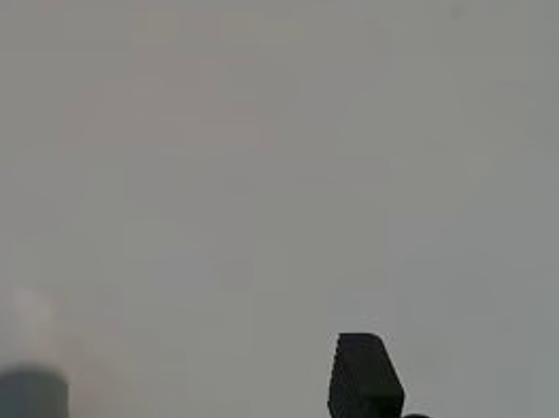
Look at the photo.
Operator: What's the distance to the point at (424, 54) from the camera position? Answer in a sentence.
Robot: I'd estimate 35 cm.
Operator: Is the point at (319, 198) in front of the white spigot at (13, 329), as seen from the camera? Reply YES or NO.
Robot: NO
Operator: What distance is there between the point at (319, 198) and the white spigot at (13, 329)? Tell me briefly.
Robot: approx 11 cm
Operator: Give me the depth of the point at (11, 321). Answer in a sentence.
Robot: The depth is 24 cm.
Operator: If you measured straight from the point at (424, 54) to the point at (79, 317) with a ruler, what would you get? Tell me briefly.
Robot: Looks like 18 cm.
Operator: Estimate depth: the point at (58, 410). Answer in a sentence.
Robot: The depth is 22 cm.
